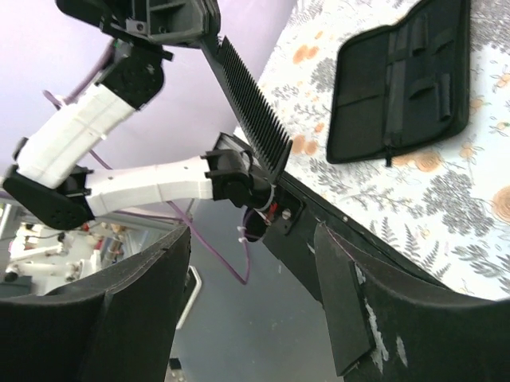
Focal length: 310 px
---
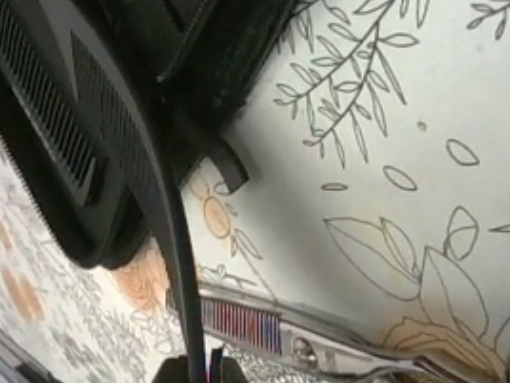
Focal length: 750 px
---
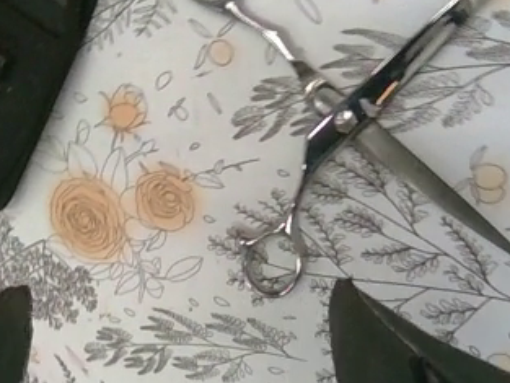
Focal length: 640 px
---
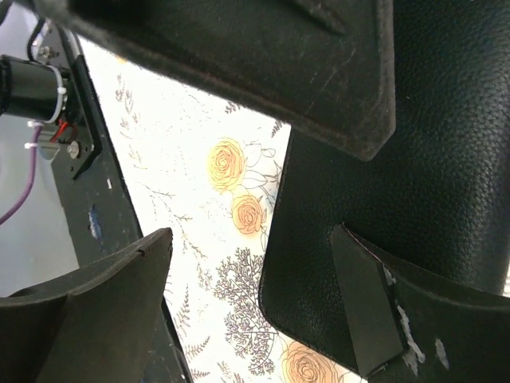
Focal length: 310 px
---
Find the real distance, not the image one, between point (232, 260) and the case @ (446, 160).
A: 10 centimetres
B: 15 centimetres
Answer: B
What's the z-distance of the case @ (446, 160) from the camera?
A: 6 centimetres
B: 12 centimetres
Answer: B
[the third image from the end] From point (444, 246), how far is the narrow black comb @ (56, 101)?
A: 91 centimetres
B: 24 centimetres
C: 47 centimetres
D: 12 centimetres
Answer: D
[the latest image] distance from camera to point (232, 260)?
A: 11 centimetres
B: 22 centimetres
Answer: B
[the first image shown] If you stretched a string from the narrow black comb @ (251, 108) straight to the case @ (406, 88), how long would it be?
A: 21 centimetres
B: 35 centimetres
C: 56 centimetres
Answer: B
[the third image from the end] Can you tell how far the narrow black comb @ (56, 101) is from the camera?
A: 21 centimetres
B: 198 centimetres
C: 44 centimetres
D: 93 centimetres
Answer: A
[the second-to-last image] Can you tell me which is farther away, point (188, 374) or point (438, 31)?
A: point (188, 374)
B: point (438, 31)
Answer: A
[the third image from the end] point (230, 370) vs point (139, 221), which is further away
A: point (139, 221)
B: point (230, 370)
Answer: A
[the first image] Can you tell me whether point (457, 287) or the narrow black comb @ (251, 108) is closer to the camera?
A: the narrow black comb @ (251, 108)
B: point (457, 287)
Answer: A
